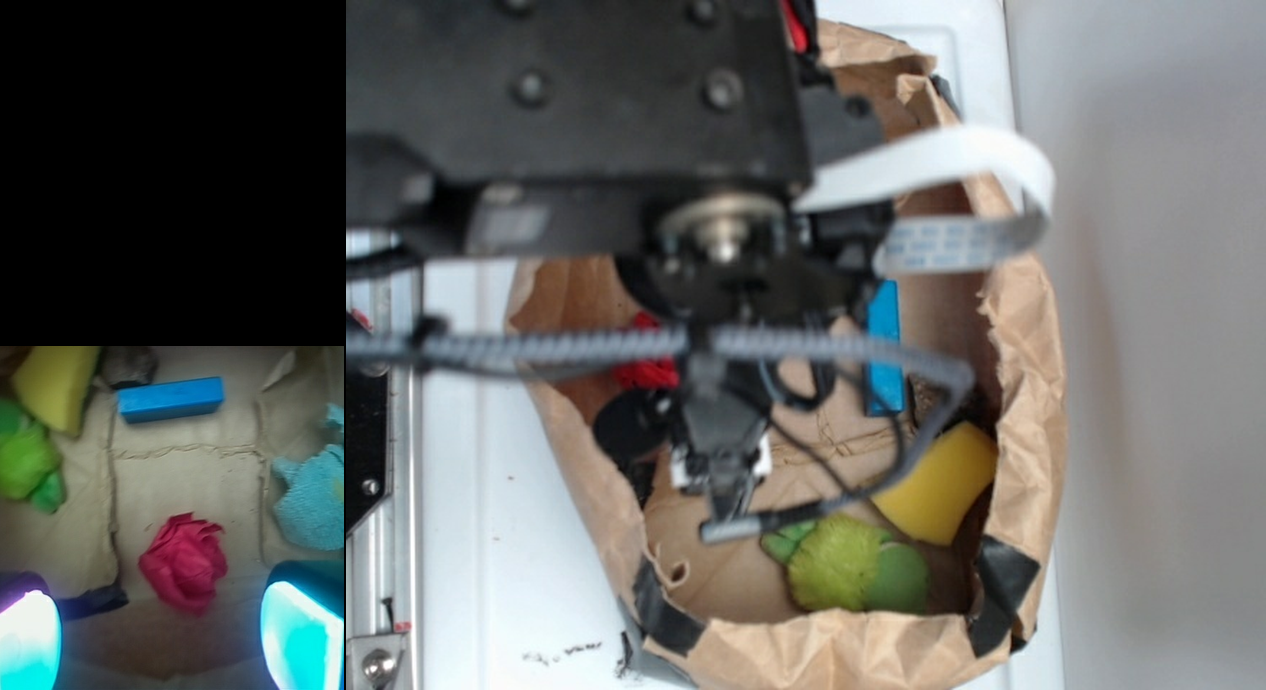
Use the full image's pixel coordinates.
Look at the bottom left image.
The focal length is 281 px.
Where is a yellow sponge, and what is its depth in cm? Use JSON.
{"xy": [56, 372], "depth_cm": 14.7}
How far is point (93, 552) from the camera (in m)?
0.184
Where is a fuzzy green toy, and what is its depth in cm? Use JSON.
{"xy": [19, 455], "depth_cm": 15.8}
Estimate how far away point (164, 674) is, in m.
0.180
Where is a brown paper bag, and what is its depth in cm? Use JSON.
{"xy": [314, 385], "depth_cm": 17.2}
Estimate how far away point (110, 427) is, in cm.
18.4
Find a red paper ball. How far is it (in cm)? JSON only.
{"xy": [185, 561], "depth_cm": 14.6}
